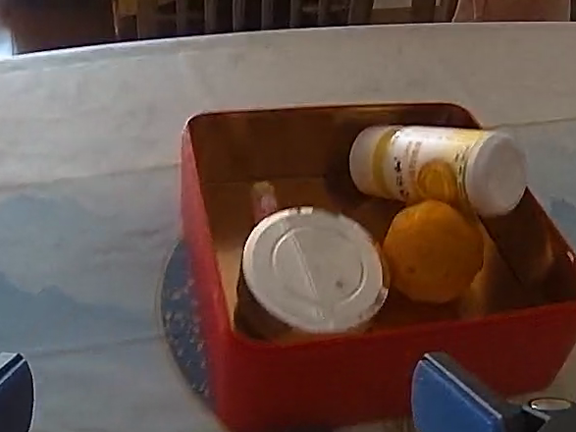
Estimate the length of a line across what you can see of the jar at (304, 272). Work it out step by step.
Physical size ≈ 7.2 cm
Edge pixels: (241, 280), (382, 264)
Apparent size = √((382 - 241)² + (280 - 264)²) = 142 px
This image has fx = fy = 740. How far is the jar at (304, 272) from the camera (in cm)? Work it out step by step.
Distance = focal length × physical size / apparent size = 740 × 7.2 / 142 = 37.5 cm
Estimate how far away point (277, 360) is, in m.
0.29
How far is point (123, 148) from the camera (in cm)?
49.9
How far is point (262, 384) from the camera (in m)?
0.30
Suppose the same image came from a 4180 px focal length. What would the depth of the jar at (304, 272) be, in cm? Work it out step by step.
Distance = focal length × physical size / apparent size = 4180 × 7.2 / 142 = 211.9 cm
